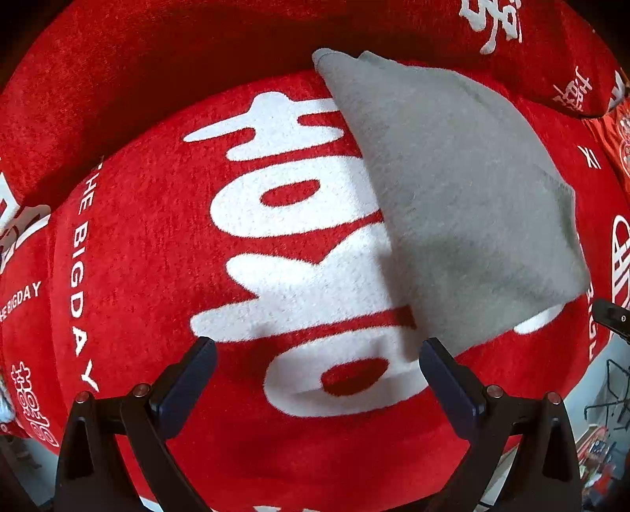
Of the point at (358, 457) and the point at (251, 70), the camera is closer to the point at (358, 457).
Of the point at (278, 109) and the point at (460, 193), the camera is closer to the point at (460, 193).
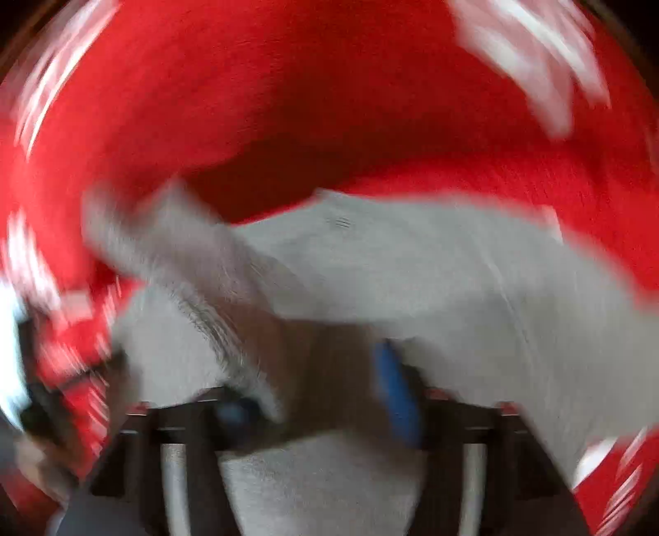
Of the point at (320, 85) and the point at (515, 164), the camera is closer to the point at (320, 85).
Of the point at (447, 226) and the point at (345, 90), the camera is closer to the point at (345, 90).
